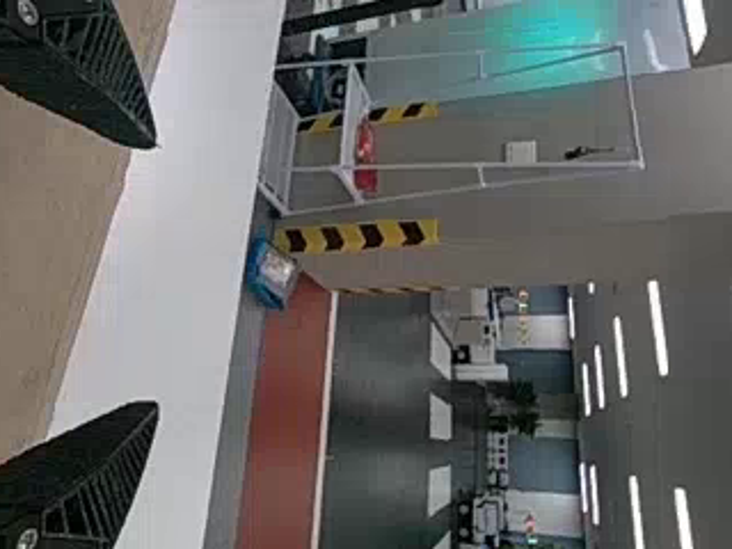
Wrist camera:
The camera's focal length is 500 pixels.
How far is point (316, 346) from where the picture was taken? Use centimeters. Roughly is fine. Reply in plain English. Point (316, 346) sits 291 centimeters from the camera.
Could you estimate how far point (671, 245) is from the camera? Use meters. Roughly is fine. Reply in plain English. Point (671, 245) has a depth from the camera of 2.13 meters.
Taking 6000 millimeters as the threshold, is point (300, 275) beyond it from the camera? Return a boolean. False
